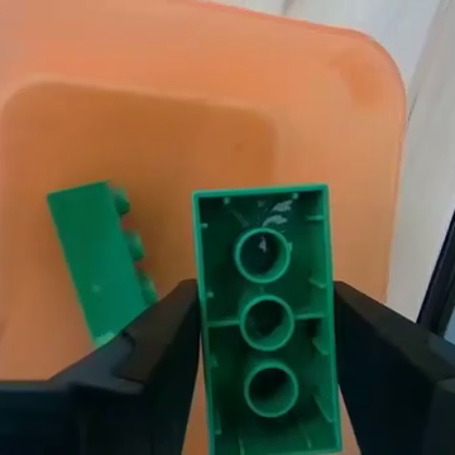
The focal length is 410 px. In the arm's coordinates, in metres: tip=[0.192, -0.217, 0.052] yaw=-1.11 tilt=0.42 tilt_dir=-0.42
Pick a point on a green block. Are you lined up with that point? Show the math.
Green block: at (266, 253)
Going straight down, the gripper lands at: (268, 302)
Gap right in the picture ≈ -0.003 m
Gap up in the picture ≈ 0.014 m
Picture right, in the arm's axes = (cos(yaw), sin(yaw)) = (cos(-1.11), sin(-1.11)) = (0.445, -0.896)
Picture up, in the arm's axes = (-sin(yaw), cos(yaw)) = (0.896, 0.445)
Move = gap right × picture right + gap up × picture up = -0.003 × (0.445, -0.896) + 0.014 × (0.896, 0.445) = (0.011, 0.009) m
New position = tip + move = (0.192, -0.217) + (0.011, 0.009) = (0.203, -0.208) m
Distance to move = √(0.011² + 0.009²) = 0.014 m
Lined up (within 0.02 m)? 0.014 < 0.02, so yes
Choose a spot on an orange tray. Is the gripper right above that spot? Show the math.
Orange tray: at (127, 139)
Going straight down, the gripper lands at: (268, 302)
Gap right in the picture ≈ -0.031 m
Gap up in the picture ≈ 0.050 m
Picture right, in the arm's axes = (cos(yaw), sin(yaw)) = (cos(-1.11), sin(-1.11)) = (0.445, -0.896)
Picture up, in the arm's axes = (-sin(yaw), cos(yaw)) = (0.896, 0.445)
Move = gap right × picture right + gap up × picture up = -0.031 × (0.445, -0.896) + 0.050 × (0.896, 0.445) = (0.031, 0.050) m
New position = tip + move = (0.192, -0.217) + (0.031, 0.050) = (0.223, -0.167) m
Distance to move = √(0.031² + 0.050²) = 0.059 m
Lined up (within 0.02 m)? 0.059 ≥ 0.02, so no
